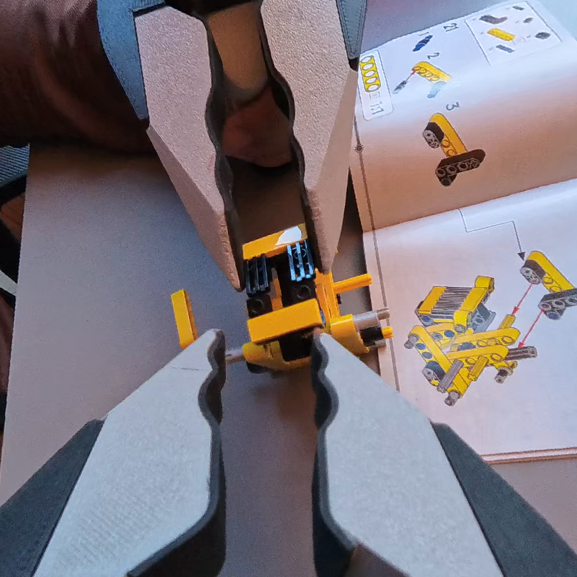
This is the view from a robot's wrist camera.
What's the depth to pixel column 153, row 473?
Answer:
7.4 centimetres
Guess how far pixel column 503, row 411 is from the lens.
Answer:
16.5 centimetres
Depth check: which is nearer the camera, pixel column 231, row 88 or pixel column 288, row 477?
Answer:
pixel column 288, row 477
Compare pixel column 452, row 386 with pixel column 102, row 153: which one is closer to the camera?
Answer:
pixel column 452, row 386
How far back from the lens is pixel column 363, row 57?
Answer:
26.5 centimetres
